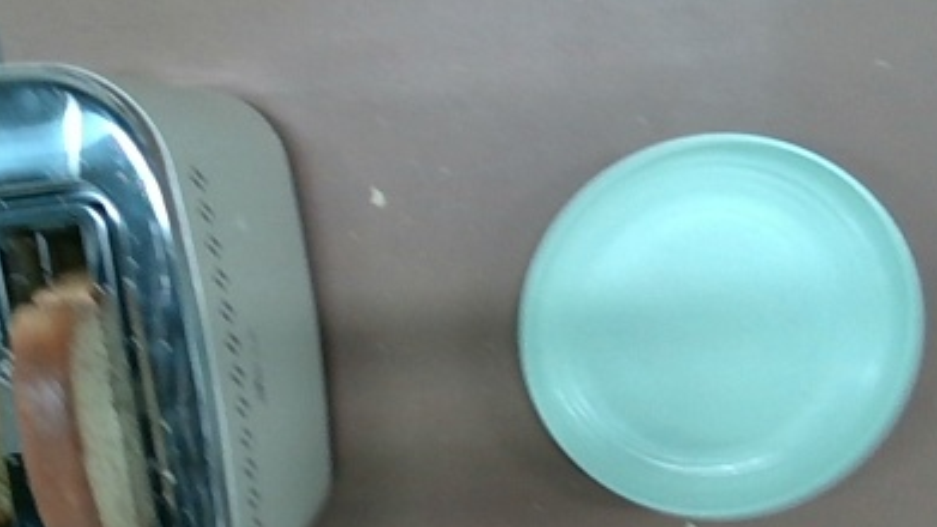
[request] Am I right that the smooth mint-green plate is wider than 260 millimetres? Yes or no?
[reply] no
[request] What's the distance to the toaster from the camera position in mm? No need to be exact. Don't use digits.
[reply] three hundred twenty-eight millimetres
